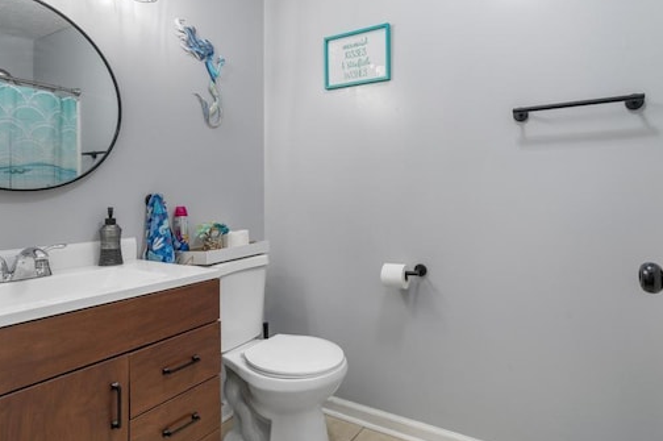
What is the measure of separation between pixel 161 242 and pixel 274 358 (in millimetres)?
677

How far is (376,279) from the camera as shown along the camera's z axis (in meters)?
1.87

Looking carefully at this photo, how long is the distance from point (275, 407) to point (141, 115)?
1327 mm

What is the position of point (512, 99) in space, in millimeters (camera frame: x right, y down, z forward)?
(752, -503, 1486)

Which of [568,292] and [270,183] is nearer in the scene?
[568,292]

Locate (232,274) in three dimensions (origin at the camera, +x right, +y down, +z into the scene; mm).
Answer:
(-437, 235, 1696)

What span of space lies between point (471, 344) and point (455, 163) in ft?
2.60

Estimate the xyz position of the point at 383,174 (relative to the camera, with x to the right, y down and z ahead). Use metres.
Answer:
(0.26, -0.23, 1.82)

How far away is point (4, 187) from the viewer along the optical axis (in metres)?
1.26

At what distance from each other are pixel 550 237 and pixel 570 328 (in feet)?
1.16

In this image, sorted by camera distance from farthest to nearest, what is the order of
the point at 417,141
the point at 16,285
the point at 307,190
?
the point at 307,190
the point at 417,141
the point at 16,285

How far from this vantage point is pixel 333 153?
197 centimetres

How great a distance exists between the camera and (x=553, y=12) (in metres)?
1.38

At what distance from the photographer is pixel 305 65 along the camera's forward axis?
6.66 feet

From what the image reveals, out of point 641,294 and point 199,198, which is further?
point 199,198

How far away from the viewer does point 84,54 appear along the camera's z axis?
1429 millimetres

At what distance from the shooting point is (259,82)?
7.08 feet

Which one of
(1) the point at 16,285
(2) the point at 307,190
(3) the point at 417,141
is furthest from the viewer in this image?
(2) the point at 307,190

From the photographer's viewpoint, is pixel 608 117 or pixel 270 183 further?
pixel 270 183

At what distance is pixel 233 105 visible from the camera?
2.02 metres

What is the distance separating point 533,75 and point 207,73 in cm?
151

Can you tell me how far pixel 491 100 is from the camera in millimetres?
1528

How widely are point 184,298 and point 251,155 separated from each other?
3.52 ft
